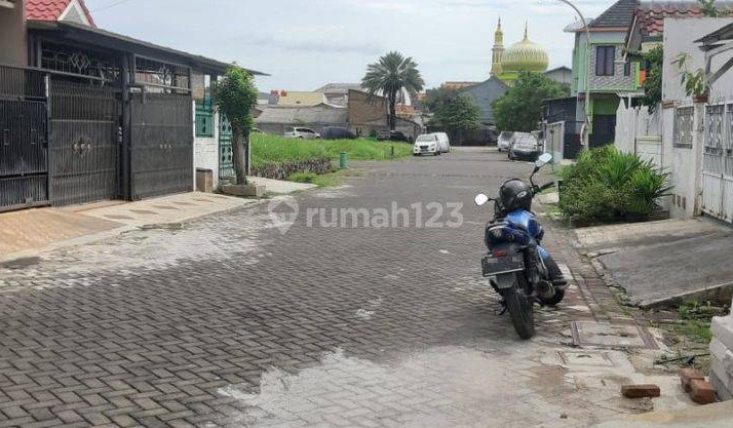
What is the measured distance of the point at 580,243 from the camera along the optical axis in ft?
43.6

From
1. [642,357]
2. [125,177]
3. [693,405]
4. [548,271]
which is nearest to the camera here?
[693,405]

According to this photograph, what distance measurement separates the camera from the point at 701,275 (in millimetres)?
8817

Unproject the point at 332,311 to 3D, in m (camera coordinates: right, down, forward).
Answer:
(-0.34, 0.95, 7.92)

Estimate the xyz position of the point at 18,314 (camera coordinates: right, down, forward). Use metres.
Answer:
(-3.19, 0.92, 7.45)

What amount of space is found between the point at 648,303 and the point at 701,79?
2.67m

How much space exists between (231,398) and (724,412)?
9.76ft

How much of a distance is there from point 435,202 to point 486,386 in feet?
48.0

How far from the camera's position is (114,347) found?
21.1 ft

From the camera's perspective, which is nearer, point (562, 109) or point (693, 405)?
point (693, 405)

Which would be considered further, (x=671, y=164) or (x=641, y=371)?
(x=671, y=164)

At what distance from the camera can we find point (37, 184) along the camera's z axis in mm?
13618

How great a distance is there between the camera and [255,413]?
16.5ft

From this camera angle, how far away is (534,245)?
7.34 m

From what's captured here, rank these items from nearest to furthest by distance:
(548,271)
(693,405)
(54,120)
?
(693,405) < (548,271) < (54,120)

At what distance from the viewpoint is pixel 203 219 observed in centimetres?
1589

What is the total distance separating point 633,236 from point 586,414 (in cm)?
810

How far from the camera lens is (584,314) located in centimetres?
807

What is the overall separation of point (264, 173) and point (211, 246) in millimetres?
14869

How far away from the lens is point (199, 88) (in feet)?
69.8

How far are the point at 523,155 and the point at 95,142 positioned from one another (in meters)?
34.3

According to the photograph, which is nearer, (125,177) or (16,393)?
(16,393)

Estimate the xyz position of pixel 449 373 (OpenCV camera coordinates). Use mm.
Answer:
(610, 1175, 5992)
